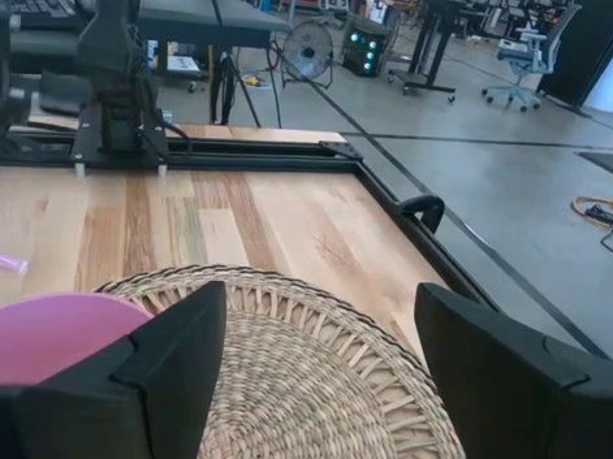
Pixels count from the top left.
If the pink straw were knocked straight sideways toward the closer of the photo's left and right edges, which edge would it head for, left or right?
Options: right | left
left
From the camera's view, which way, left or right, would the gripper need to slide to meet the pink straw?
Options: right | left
left
